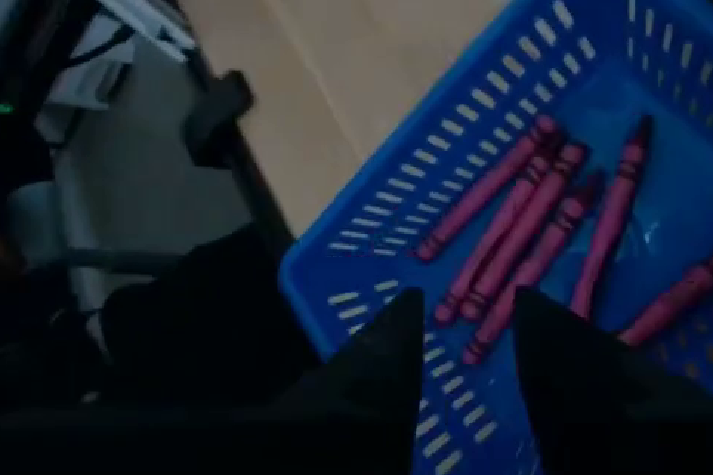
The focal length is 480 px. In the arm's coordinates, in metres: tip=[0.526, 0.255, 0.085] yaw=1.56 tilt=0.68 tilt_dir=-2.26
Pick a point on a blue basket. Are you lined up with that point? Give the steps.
Blue basket: pixel (607, 51)
Going straight down, the gripper lands at: (572, 277)
Offset right in the picture ~ 0.015 m
Offset up in the picture ~ 0.080 m
Picture right, in the arm's axes = (cos(yaw), sin(yaw)) = (cos(1.56), sin(1.56)) = (0.011, 1.000)
Picture up, in the arm's axes = (-sin(yaw), cos(yaw)) = (-1.000, 0.011)
Move = offset right * picture right + offset up * picture up = 0.015 * (0.011, 1.000) + 0.080 * (-1.000, 0.011) = (-0.080, 0.016) m
New position = tip + move = (0.526, 0.255) + (-0.080, 0.016) = (0.446, 0.271) m
Length of the move = sqrt((-0.080)**2 + 0.016**2) = 0.082 m
Lined up (within 0.02 m)? 0.082 >= 0.02, so no
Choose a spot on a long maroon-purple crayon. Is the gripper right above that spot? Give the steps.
Long maroon-purple crayon: pixel (542, 136)
Going straight down, the gripper lands at: (572, 277)
Offset right in the picture ~ -0.010 m
Offset up in the picture ~ 0.052 m
Picture right, in the arm's axes = (cos(yaw), sin(yaw)) = (cos(1.56), sin(1.56)) = (0.011, 1.000)
Picture up, in the arm's axes = (-sin(yaw), cos(yaw)) = (-1.000, 0.011)
Move = offset right * picture right + offset up * picture up = -0.010 * (0.011, 1.000) + 0.052 * (-1.000, 0.011) = (-0.052, -0.009) m
New position = tip + move = (0.526, 0.255) + (-0.052, -0.009) = (0.474, 0.246) m
Length of the move = sqrt((-0.052)**2 + (-0.009)**2) = 0.053 m
Lined up (within 0.02 m)? 0.053 >= 0.02, so no
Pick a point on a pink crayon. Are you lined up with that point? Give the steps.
Pink crayon: pixel (577, 201)
Going straight down, the gripper lands at: (572, 277)
Offset right in the picture ~ 0.003 m
Offset up in the picture ~ 0.027 m
Picture right, in the arm's axes = (cos(yaw), sin(yaw)) = (cos(1.56), sin(1.56)) = (0.011, 1.000)
Picture up, in the arm's axes = (-sin(yaw), cos(yaw)) = (-1.000, 0.011)
Move = offset right * picture right + offset up * picture up = 0.003 * (0.011, 1.000) + 0.027 * (-1.000, 0.011) = (-0.027, 0.003) m
New position = tip + move = (0.526, 0.255) + (-0.027, 0.003) = (0.499, 0.258) m
Length of the move = sqrt((-0.027)**2 + 0.003**2) = 0.027 m
Lined up (within 0.02 m)? 0.027 >= 0.02, so no
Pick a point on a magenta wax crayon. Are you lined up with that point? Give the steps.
Magenta wax crayon: pixel (574, 151)
Going straight down, the gripper lands at: (572, 277)
Offset right in the picture ~ 0.003 m
Offset up in the picture ~ 0.046 m
Picture right, in the arm's axes = (cos(yaw), sin(yaw)) = (cos(1.56), sin(1.56)) = (0.011, 1.000)
Picture up, in the arm's axes = (-sin(yaw), cos(yaw)) = (-1.000, 0.011)
Move = offset right * picture right + offset up * picture up = 0.003 * (0.011, 1.000) + 0.046 * (-1.000, 0.011) = (-0.046, 0.004) m
New position = tip + move = (0.526, 0.255) + (-0.046, 0.004) = (0.480, 0.259) m
Length of the move = sqrt((-0.046)**2 + 0.004**2) = 0.046 m
Lined up (within 0.02 m)? 0.046 >= 0.02, so no
